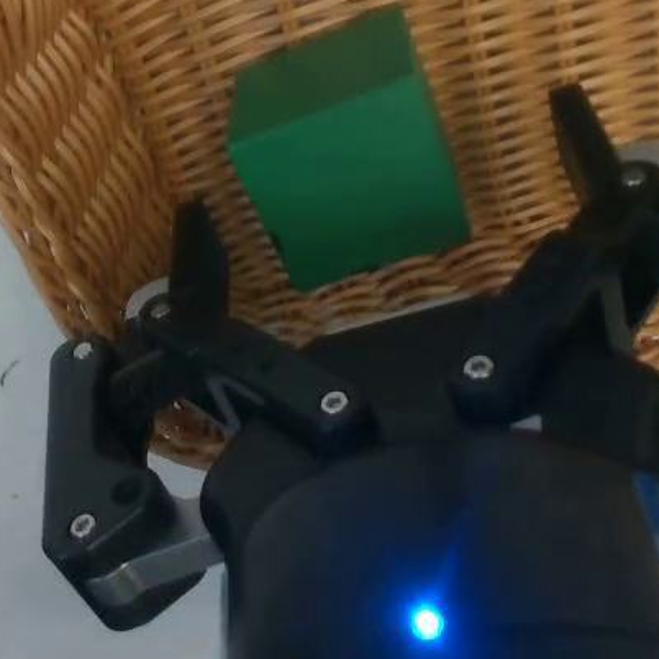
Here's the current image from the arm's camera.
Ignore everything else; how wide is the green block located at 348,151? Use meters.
roughly 0.052 meters
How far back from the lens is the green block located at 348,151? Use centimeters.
roughly 24.8 centimeters
